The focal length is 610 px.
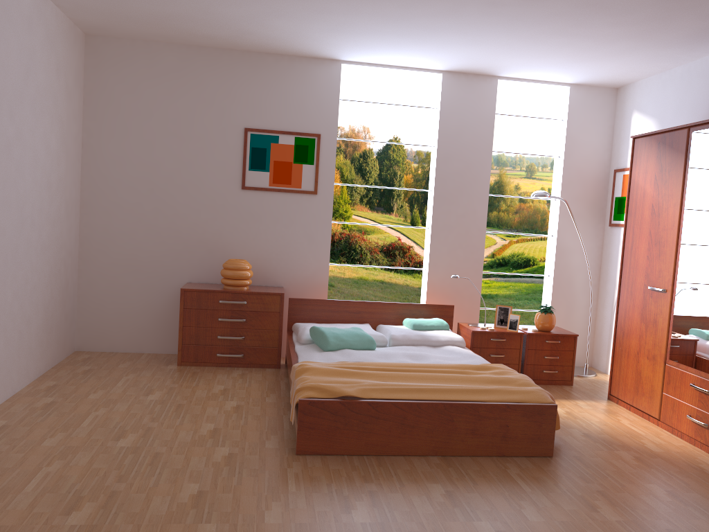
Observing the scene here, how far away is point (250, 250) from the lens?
5.28 metres

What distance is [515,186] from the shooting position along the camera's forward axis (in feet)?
24.5

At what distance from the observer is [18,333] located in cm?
391

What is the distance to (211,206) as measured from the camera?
17.1 feet

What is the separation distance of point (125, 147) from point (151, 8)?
4.17 ft

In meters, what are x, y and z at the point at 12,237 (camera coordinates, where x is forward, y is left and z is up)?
(3.75, 2.09, 0.17)

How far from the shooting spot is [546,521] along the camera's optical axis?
8.69 feet

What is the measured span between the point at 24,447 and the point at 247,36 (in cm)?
325

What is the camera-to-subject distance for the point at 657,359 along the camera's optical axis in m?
4.14

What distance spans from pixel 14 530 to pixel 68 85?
3418 millimetres

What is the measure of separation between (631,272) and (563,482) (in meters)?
2.01

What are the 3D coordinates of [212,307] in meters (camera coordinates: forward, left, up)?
(4.87, 1.13, -0.33)

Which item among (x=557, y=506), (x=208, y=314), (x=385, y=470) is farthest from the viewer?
(x=208, y=314)

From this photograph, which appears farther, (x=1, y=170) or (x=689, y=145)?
(x=689, y=145)

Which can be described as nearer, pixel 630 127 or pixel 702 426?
pixel 702 426

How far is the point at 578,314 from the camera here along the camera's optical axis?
575cm

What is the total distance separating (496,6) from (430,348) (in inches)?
94.8

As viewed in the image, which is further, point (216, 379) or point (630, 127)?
point (630, 127)

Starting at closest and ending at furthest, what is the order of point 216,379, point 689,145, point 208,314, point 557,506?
point 557,506 → point 689,145 → point 216,379 → point 208,314

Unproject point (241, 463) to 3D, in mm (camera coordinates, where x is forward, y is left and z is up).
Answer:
(3059, 564, -981)

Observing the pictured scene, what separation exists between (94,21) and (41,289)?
203 centimetres

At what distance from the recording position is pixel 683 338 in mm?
3883

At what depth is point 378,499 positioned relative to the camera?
275 cm
